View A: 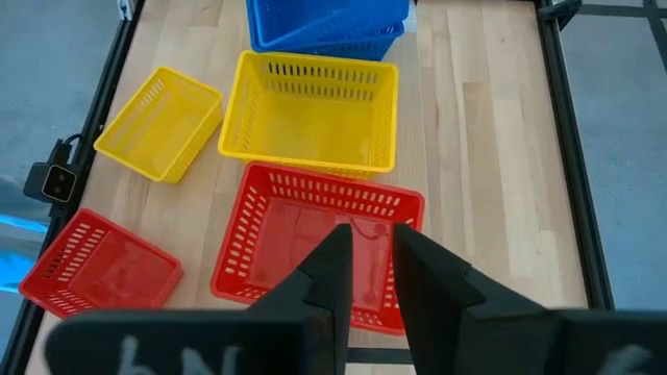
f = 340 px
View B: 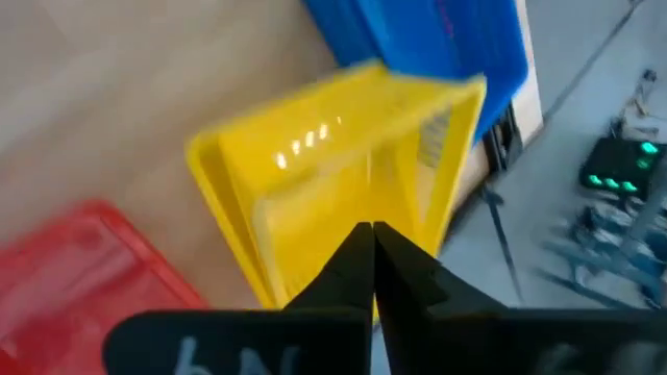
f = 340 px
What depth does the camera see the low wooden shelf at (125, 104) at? Close to 18.5 centimeters.
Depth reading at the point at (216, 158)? About 14.5 centimeters.
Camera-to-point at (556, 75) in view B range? 235.1 centimeters, roughly.
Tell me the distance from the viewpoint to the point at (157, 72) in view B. Close to 19.1 centimeters.
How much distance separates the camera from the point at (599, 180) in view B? Roughly 296.3 centimeters.
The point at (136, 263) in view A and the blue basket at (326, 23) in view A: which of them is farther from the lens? The point at (136, 263) in view A, I'd say.
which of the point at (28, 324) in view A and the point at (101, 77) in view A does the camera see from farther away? It's the point at (101, 77) in view A.
